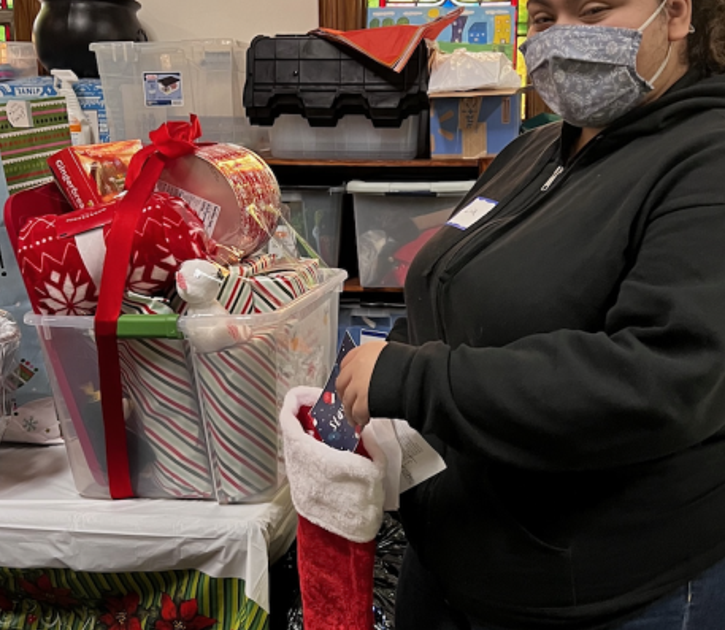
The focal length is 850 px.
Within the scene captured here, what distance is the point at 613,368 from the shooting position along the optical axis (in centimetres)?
66

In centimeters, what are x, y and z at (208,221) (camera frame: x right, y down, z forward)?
(-21, -13, 117)

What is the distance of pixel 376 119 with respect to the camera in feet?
7.60

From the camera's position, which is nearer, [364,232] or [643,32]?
[643,32]

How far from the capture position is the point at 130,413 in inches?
43.8

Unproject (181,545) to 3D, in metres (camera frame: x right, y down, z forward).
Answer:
(-0.23, 0.29, 1.09)

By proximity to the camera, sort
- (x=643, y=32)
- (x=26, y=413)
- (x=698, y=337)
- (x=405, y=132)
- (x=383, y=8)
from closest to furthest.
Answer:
1. (x=698, y=337)
2. (x=643, y=32)
3. (x=26, y=413)
4. (x=405, y=132)
5. (x=383, y=8)

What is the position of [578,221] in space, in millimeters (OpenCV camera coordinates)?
(197, -86, 769)

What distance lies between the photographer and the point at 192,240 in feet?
3.57

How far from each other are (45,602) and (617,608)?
2.66ft

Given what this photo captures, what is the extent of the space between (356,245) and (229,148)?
1293 mm

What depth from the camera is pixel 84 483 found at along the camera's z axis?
1157mm

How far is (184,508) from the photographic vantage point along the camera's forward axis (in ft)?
3.66

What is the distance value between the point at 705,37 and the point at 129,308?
2.38 ft

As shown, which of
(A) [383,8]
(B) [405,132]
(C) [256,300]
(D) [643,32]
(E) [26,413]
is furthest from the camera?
(A) [383,8]

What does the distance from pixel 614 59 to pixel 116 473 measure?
78cm

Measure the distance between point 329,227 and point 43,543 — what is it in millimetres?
1490

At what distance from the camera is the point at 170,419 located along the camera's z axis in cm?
109

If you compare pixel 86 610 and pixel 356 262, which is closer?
pixel 86 610

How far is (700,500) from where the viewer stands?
77 centimetres

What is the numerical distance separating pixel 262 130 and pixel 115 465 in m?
1.76

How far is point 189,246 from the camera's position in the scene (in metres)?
1.08

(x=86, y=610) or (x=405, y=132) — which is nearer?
(x=86, y=610)
